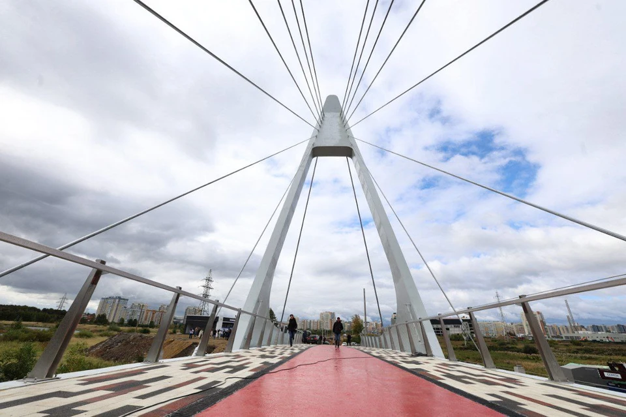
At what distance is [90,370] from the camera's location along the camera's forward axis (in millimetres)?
2742

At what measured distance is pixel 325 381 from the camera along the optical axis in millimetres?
2982

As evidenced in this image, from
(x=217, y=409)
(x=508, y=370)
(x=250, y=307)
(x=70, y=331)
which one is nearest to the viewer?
(x=217, y=409)

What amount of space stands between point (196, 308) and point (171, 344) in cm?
1168

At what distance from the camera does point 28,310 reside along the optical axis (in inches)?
75.6

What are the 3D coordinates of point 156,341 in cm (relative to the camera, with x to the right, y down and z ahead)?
(-191, 162, 361)

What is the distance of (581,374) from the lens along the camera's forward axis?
6.40m

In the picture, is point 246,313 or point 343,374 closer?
point 343,374

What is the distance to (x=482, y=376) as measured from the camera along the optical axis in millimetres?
3588

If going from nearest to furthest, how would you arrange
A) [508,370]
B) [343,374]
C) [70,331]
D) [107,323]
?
[70,331] < [107,323] < [343,374] < [508,370]

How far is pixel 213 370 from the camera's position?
11.0ft

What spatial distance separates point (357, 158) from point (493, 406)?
11.2 metres

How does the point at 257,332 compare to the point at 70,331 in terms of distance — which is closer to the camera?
the point at 70,331

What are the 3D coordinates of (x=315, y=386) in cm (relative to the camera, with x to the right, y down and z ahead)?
(2, 160, 267)

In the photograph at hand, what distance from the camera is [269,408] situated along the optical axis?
1.82 metres

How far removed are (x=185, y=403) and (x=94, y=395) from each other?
25.9 inches

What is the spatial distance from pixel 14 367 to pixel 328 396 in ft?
16.4

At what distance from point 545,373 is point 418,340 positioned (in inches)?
164

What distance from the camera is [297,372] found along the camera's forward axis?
138 inches

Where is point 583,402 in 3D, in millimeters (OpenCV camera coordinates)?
(2070, 1479, 2260)

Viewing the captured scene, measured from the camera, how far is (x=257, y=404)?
1915 mm

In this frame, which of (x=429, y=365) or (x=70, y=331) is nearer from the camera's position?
(x=70, y=331)

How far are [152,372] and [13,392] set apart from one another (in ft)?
4.18
